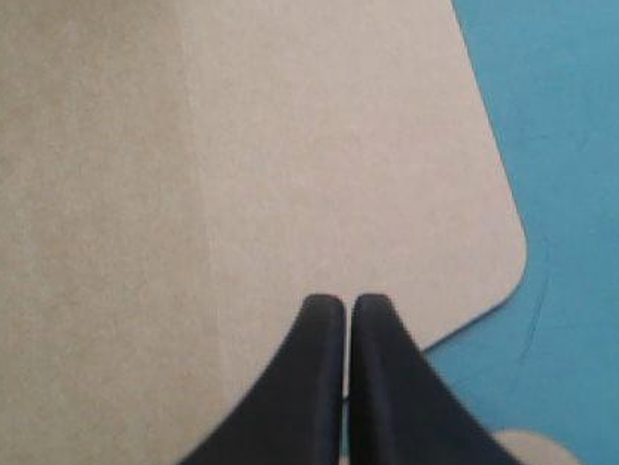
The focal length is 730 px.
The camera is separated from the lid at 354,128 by 24.4 cm.
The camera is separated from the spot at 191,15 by 26.4 cm.
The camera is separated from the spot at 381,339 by 10.2 cm.
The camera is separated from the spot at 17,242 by 24.4 cm.
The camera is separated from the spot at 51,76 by 26.2 cm.
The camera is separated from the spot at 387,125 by 24.4 cm.
